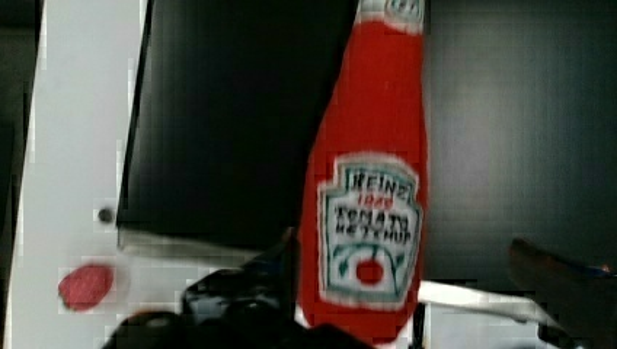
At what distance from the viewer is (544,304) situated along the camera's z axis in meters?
0.144

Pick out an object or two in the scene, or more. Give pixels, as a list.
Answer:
- oven (233, 115)
- ketchup (368, 189)

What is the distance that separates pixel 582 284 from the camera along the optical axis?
125mm

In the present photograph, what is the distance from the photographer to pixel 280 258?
134 mm

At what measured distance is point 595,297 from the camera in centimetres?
11.8

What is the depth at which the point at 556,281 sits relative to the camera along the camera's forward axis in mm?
137

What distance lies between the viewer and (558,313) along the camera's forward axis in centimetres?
13.7
